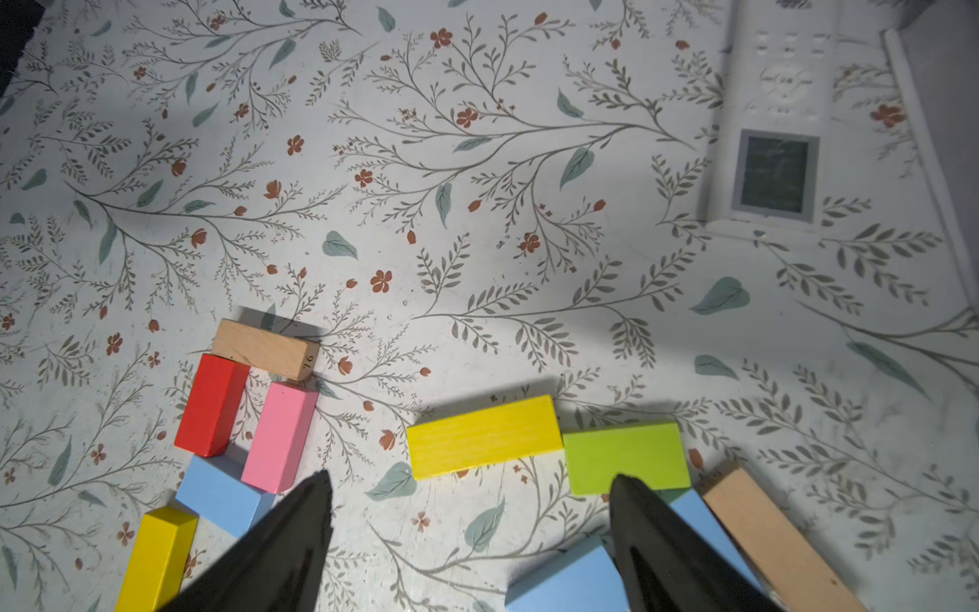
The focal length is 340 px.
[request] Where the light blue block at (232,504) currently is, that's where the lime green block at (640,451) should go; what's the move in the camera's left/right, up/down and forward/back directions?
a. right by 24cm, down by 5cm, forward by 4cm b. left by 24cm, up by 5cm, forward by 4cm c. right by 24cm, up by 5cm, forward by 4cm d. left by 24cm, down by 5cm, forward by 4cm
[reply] d. left by 24cm, down by 5cm, forward by 4cm
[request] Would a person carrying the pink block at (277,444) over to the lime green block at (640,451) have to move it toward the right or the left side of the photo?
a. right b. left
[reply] a. right
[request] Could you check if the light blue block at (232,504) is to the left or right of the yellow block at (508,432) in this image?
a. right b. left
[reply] b. left
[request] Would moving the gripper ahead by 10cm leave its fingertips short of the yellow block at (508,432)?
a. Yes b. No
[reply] b. No
